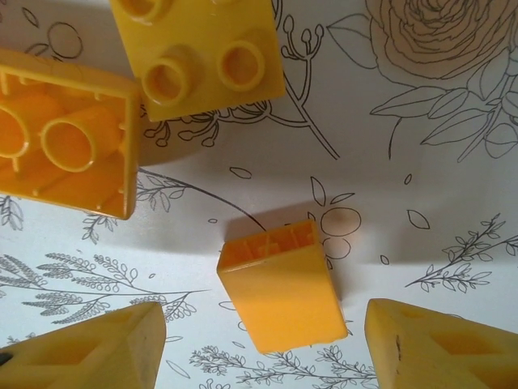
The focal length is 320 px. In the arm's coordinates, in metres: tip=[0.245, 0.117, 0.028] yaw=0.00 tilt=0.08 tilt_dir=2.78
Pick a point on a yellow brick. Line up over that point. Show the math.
Yellow brick: pixel (272, 271)
Where the gripper would land: (266, 300)
Error right in the image ≈ 0.002 m
Error up in the image ≈ 0.012 m
Image right, in the arm's axes = (cos(yaw), sin(yaw)) = (cos(0.00), sin(0.00)) = (1.000, 0.000)
Image up, in the arm's axes = (-sin(yaw), cos(yaw)) = (0.000, 1.000)
Move = error right × image right + error up × image up = 0.002 × (1.000, 0.000) + 0.012 × (0.000, 1.000) = (0.002, 0.012) m
Target = tip + move = (0.245, 0.117) + (0.002, 0.012) = (0.247, 0.129) m
Length of the move = √(0.002² + 0.012²) = 0.012 m
Already lined up (within 0.02 m)? 0.012 < 0.02, so yes
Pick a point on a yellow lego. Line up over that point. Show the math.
Yellow lego: pixel (202, 56)
Where the gripper would land: (266, 300)
Error right in the image ≈ -0.012 m
Error up in the image ≈ 0.070 m
Image right, in the arm's axes = (cos(yaw), sin(yaw)) = (cos(0.00), sin(0.00)) = (1.000, 0.000)
Image up, in the arm's axes = (-sin(yaw), cos(yaw)) = (0.000, 1.000)
Move = error right × image right + error up × image up = -0.012 × (1.000, 0.000) + 0.070 × (0.000, 1.000) = (-0.012, 0.070) m
Target = tip + move = (0.245, 0.117) + (-0.012, 0.070) = (0.233, 0.187) m
Length of the move = √((-0.012)² + 0.070²) = 0.071 m
Already lined up (within 0.02 m)? 0.071 ≥ 0.02, so no
